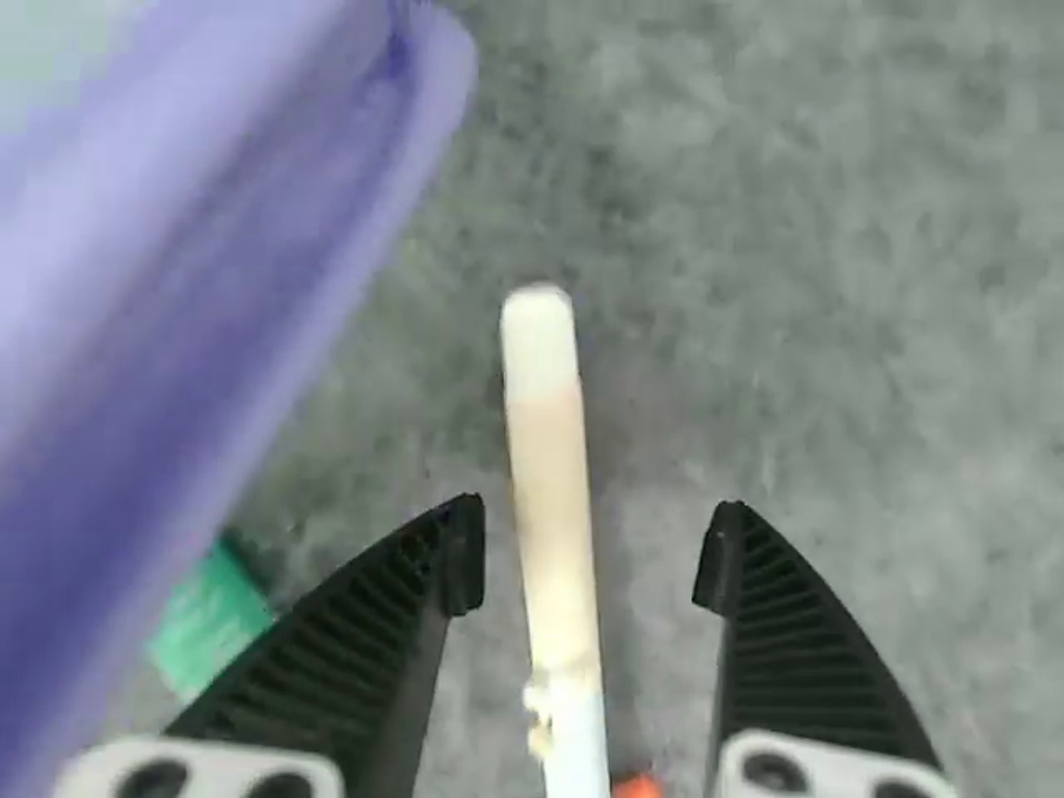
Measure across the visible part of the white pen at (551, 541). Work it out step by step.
Physical size ≈ 1.2 cm
Endpoints: (519, 544), (590, 539)
Size in the image = √((590 - 519)² + (544 - 539)²) = 71 px
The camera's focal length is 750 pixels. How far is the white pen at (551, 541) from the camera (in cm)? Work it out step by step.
Depth = focal length · physical size / size in the image = 750 · 1.2 / 71 = 12.7 cm
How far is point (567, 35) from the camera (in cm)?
10.6
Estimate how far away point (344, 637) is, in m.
0.09
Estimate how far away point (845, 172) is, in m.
0.11
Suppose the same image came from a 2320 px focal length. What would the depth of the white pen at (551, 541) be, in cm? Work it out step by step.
Depth = focal length · physical size / size in the image = 2320 · 1.2 / 71 = 39.2 cm
